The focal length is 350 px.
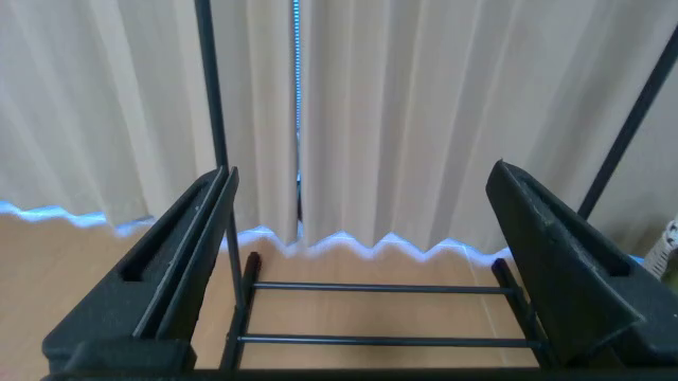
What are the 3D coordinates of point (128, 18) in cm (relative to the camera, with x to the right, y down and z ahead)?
(-46.7, -38.4, 77.3)

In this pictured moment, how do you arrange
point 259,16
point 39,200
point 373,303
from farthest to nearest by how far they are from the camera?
point 39,200
point 373,303
point 259,16

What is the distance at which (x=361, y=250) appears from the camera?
1.122 m

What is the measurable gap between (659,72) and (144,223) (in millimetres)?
1373

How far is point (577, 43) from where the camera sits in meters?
0.748

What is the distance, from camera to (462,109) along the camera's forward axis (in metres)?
0.850

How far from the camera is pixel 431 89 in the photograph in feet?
2.784

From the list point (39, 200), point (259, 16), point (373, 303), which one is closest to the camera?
point (259, 16)

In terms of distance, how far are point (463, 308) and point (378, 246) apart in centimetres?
31.6

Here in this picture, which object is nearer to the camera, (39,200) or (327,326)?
(327,326)

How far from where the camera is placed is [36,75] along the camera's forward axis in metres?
0.888

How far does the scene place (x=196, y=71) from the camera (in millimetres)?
832

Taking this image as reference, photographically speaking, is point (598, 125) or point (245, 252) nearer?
point (598, 125)

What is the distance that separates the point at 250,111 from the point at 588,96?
83.9cm

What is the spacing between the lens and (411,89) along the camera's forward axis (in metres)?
0.866

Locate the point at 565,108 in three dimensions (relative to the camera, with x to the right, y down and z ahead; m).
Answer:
(0.551, -0.195, 0.830)

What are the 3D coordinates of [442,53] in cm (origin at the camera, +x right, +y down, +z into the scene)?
(24.4, -31.4, 79.8)

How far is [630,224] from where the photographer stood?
102.2 cm

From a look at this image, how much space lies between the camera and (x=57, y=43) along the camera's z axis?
0.838m

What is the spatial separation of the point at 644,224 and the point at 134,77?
147.4cm

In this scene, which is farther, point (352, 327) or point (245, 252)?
point (245, 252)

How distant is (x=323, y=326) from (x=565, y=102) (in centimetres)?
81.1

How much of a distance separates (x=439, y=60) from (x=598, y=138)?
0.457 meters
